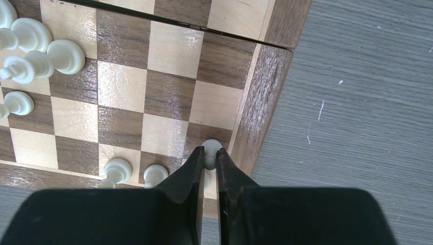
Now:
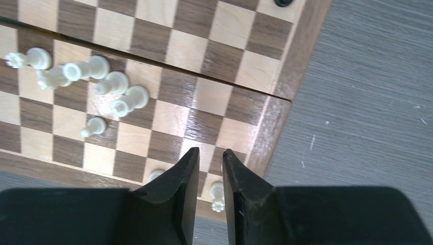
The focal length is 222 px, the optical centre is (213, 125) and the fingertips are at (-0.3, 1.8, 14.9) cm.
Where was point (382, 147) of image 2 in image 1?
[413, 112]
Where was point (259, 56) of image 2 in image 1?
out of view
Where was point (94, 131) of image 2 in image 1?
[12, 110]
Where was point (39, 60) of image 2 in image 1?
out of view
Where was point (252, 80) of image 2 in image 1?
[233, 21]
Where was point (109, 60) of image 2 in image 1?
[12, 1]
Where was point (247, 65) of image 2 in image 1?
out of view
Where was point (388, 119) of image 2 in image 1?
[425, 72]
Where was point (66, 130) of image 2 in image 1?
out of view
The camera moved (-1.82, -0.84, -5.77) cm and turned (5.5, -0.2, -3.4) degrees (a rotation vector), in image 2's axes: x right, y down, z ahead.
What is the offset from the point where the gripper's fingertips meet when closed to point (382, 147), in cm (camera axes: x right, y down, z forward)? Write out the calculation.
Same point in image 1: (413, 112)
Lens distortion: small
With the camera's turn undone = (413, 112) rotated by (-5.5, 0.2, 3.4) degrees = (415, 145)
Shift in x = 415 - 382 = 33 px
Pixels from centre = 415 - 213 = 202 px
Depth = (focal length · move right - pixels from centre · move ahead) / shift = (222 · (-1.82) - 202 · (-5.77)) / 33 = (-404.04 - (-1165.54)) / 33 = 761.5 / 33 = 23.1 cm
Right of the camera ≈ 17.8 cm
Down from the camera ≈ 2.4 cm
From the fingertips = (right, down, depth) - fingertips = (17.8, 2.4, 23.1) - (-0.3, 1.8, 14.9) = (18.1, 0.6, 8.2) cm
Would closing now pinch that exact spot? no
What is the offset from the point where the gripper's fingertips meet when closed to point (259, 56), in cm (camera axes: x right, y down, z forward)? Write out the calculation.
Same point in image 1: out of view, so can't triangulate
Depth by eye ≈ 18.1 cm
Right of the camera = (x - centre x) · depth / focal length = (259 - 213) · 18.1 / 222 = 3.8 cm
Down from the camera = (y - centre y) · depth / focal length = (56 - 125) · 18.1 / 222 = -5.6 cm
From the fingertips = (right, down, depth) - fingertips = (3.8, -5.6, 18.1) - (-0.3, 1.8, 14.9) = (4.1, -7.4, 3.2) cm
Would closing now pinch that exact spot? no
